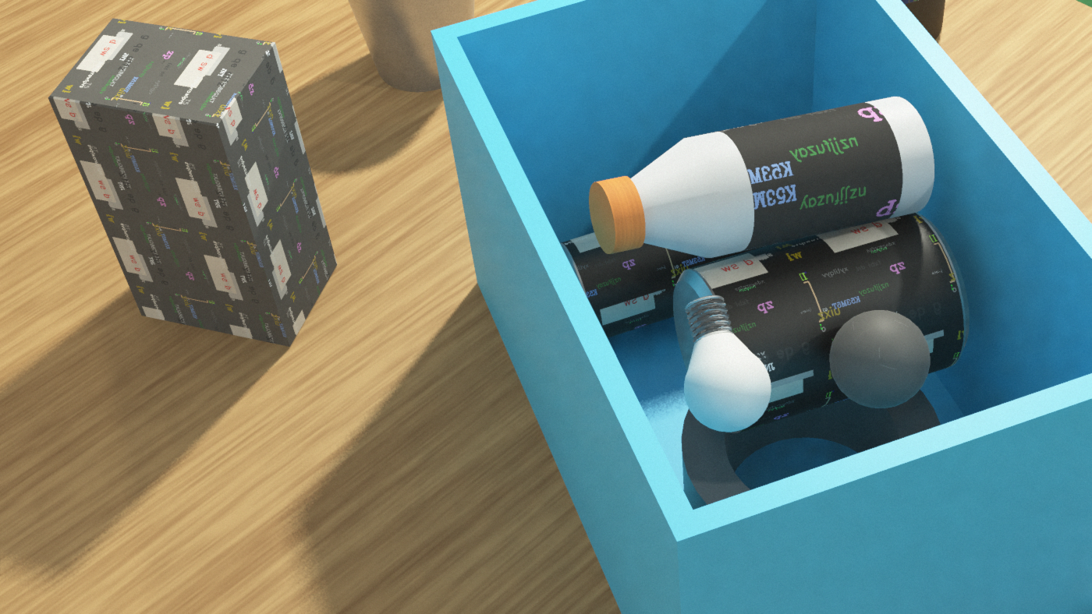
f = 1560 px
How far is the can at (x=824, y=293) from where the picture was taken?
Answer: roughly 0.65 m
Given 1.3 m, is the bulb at (x=722, y=371) nearer the camera than that?
Answer: yes
Depth check: is the point at (x=622, y=57) in front of the bottle at (x=771, y=182) from the camera's point of view?
Answer: no
